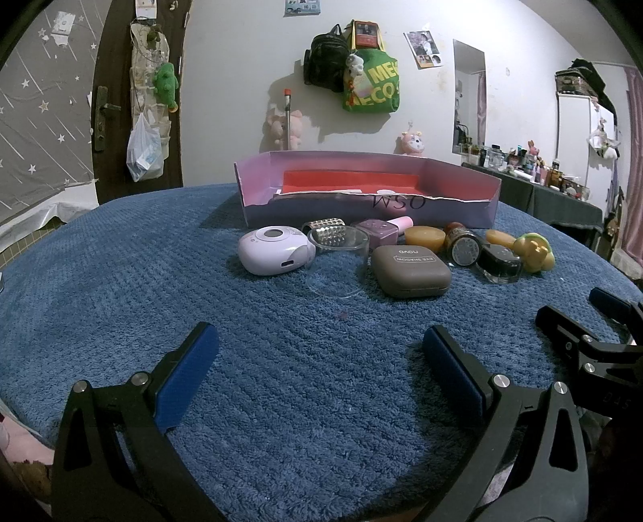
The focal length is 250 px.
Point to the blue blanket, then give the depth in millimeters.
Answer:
(120,289), 139 millimeters

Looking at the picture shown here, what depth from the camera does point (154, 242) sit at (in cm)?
21.5

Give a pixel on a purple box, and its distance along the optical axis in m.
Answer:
[361, 209], 0.239 m

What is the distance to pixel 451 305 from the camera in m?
0.14

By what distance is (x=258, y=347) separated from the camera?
0.11 meters

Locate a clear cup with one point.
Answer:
(336, 261)

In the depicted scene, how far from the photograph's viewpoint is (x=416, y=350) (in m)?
0.11

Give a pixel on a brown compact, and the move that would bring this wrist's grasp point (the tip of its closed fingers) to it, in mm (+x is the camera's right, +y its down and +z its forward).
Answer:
(409,271), offset (54, -26, 10)

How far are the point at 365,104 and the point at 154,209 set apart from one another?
1.20m

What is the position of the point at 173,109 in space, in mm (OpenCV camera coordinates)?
(-765, -766, 961)

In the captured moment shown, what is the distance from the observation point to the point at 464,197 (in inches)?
12.89

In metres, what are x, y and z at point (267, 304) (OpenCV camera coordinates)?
(-0.030, 0.028, 0.138)

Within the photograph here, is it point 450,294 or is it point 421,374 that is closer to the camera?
point 421,374

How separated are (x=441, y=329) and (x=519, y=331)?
7.0 cm

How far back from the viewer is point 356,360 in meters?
0.10

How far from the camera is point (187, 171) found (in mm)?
1337

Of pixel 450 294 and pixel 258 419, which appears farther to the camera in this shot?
pixel 450 294

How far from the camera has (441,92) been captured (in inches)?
47.34

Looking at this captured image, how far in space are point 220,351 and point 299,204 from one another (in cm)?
15.9

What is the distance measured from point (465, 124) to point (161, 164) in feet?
5.96

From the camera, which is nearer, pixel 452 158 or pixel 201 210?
pixel 201 210
